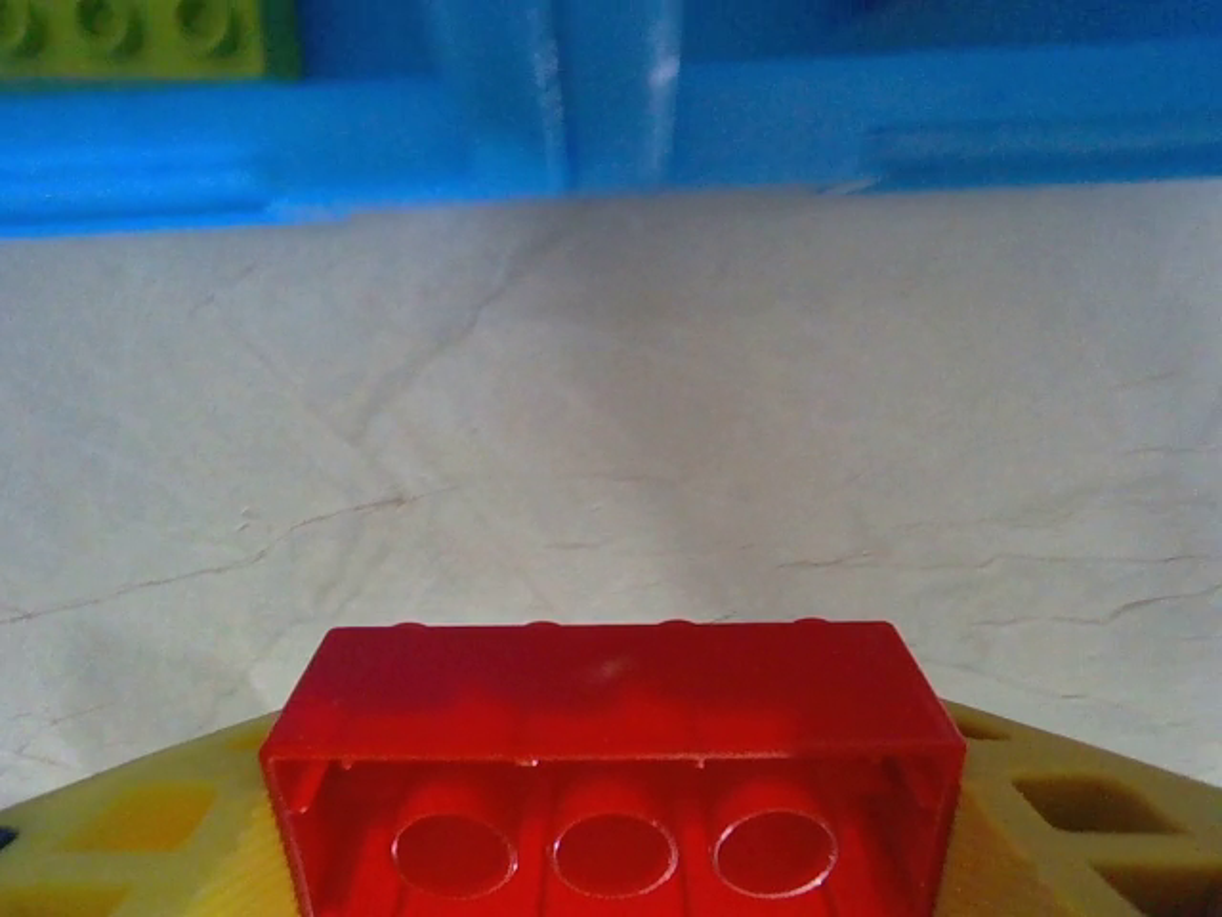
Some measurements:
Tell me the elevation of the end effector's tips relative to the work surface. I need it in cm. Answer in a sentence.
The tool tip's height over the work surface is 8.2 centimetres.
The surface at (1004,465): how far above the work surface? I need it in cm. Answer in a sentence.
Measured up from the work surface, the surface at (1004,465) is at 0.0 centimetres.
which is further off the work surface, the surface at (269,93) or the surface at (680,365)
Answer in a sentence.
Of the surface at (269,93) and the surface at (680,365), the surface at (269,93) is higher.
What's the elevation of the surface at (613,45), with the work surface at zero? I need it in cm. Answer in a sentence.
Relative to the work surface, the height of the surface at (613,45) is 6.7 centimetres.
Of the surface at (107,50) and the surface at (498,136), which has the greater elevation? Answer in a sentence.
Of the surface at (107,50) and the surface at (498,136), the surface at (498,136) is higher.
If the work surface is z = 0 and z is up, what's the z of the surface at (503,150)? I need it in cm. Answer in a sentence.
The surface at (503,150) is 6.0 centimetres above the work surface.
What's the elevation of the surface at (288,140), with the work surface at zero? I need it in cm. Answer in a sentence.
Relative to the work surface, the height of the surface at (288,140) is 5.6 centimetres.
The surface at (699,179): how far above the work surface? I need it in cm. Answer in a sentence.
The surface at (699,179) is 5.5 centimetres above the work surface.
